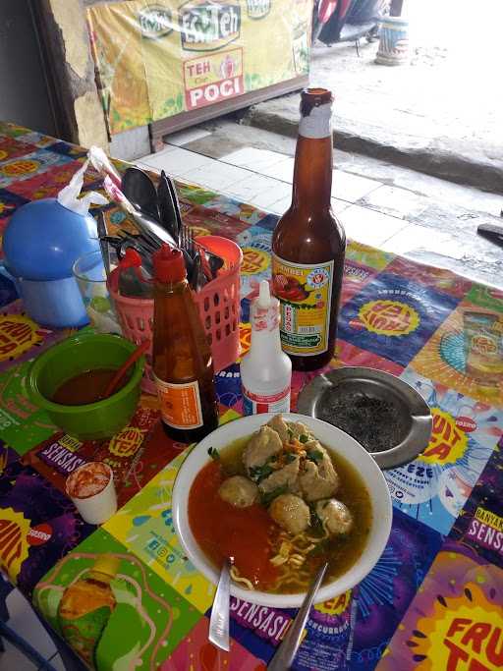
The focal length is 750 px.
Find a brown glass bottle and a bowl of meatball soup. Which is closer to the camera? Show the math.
Brown glass bottle: at (309, 244), depth: about 69.5 cm
Bowl of meatball soup: at (281, 507), depth: about 57.7 cm
Comparison: 57.7 < 69.5
Answer: bowl of meatball soup
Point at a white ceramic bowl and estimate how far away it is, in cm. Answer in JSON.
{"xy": [333, 446], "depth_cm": 62.5}
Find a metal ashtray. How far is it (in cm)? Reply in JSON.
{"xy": [371, 412], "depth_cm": 70.2}
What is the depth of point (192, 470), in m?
0.61
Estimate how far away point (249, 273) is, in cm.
92.7
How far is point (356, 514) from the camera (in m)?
0.58
